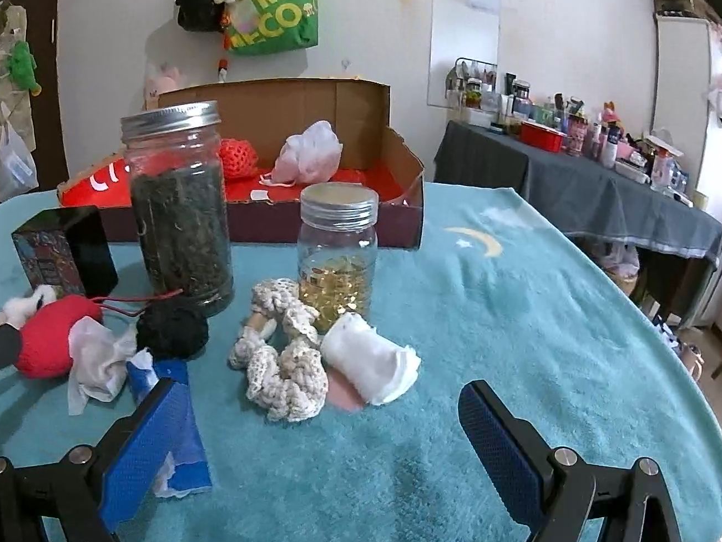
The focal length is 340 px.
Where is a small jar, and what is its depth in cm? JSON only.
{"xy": [337, 236], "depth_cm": 16.8}
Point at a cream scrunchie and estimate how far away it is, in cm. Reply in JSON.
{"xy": [288, 384], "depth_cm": 14.4}
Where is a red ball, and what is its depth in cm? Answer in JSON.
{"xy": [44, 356], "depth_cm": 13.5}
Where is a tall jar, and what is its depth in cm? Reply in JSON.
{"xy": [177, 186], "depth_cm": 16.2}
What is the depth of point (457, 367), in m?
0.172
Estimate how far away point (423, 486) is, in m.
0.116
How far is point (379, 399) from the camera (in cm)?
14.9
